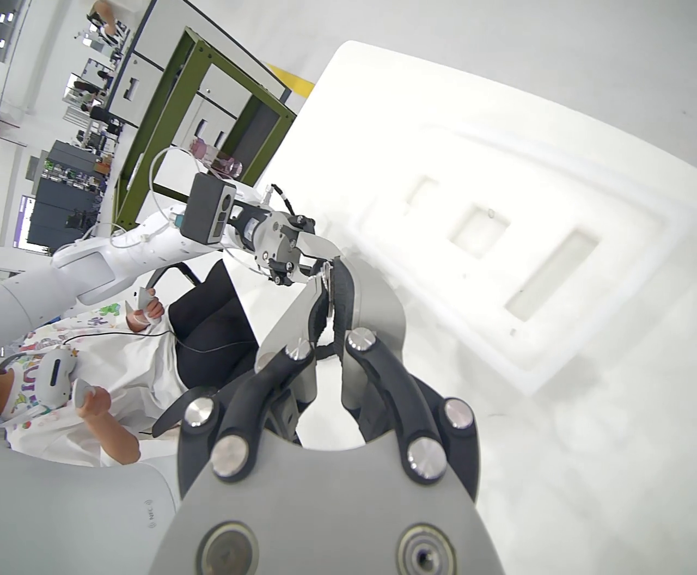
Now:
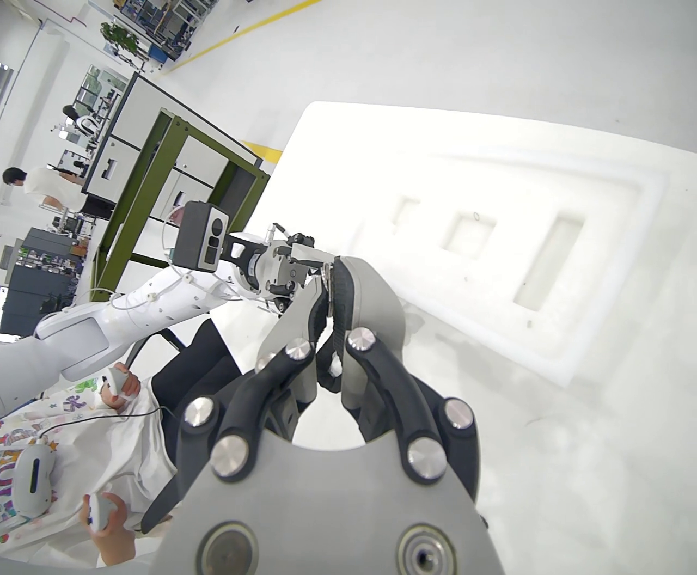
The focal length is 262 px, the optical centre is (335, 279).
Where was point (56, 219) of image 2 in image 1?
[80, 132]
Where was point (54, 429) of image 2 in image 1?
[76, 339]
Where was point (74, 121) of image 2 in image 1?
[98, 28]
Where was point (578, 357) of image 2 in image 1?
[548, 374]
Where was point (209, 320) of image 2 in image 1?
[221, 261]
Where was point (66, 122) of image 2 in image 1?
[90, 29]
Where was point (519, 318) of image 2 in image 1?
[505, 325]
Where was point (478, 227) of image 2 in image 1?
[490, 225]
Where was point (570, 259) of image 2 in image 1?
[571, 279]
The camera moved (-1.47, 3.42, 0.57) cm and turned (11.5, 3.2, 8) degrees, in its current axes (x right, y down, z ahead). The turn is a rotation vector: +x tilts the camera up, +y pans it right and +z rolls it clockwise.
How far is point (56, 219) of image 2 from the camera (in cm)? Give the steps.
In image 1: (80, 132)
Lens distortion: too large to triangulate
Estimated depth: about 425.4 cm
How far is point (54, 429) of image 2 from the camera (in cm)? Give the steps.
In image 1: (76, 339)
Lens distortion: too large to triangulate
Estimated depth: about 56.5 cm
